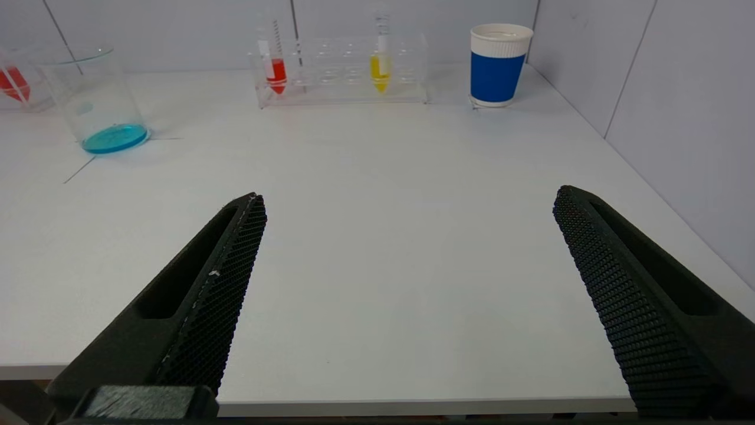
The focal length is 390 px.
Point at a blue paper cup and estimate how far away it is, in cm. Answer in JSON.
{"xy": [499, 39], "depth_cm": 45.7}
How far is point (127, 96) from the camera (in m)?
0.443
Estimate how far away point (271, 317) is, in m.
0.257
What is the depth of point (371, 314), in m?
0.257
